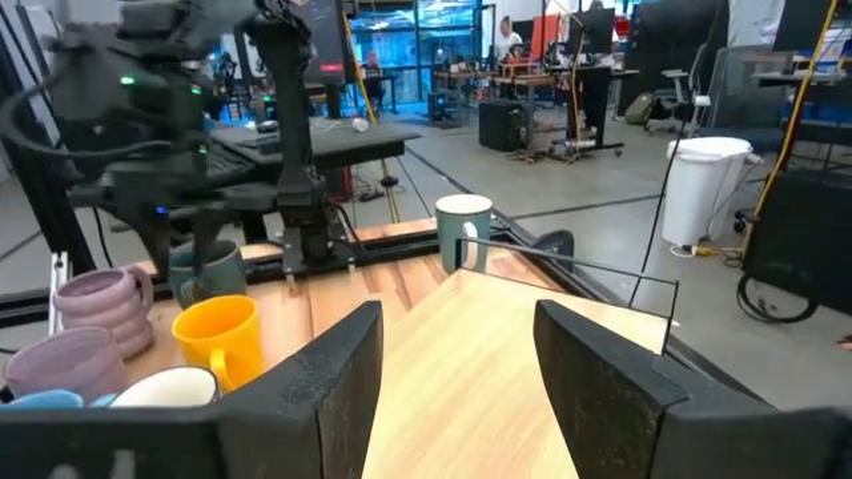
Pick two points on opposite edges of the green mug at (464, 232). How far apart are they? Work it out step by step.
Actual size ≈ 8.4 cm
Edges: (439, 235), (489, 231)
Size in pixels = √((489 - 439)² + (235 - 231)²) = 50 px
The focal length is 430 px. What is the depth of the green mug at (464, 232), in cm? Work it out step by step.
Depth = focal length · actual size / size in pixels = 430 · 8.4 / 50 = 72.2 cm
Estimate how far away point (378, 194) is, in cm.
376.8
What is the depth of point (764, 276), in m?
2.16
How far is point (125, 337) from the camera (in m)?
0.56
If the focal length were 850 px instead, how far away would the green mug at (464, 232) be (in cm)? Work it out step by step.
Depth = focal length · actual size / size in pixels = 850 · 8.4 / 50 = 142.8 cm
